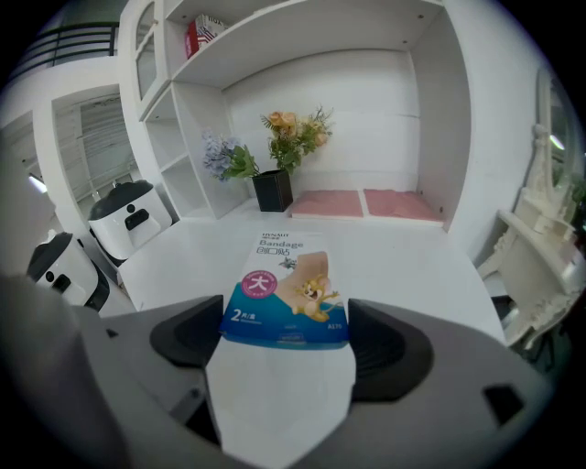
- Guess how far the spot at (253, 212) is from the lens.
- 47.3 centimeters
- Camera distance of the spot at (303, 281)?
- 10.4 centimeters
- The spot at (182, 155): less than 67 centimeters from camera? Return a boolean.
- true
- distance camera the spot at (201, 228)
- 44.6 centimeters
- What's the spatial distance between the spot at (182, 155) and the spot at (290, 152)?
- 36.6 centimeters
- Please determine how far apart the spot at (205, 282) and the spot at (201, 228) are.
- 27.8 centimeters
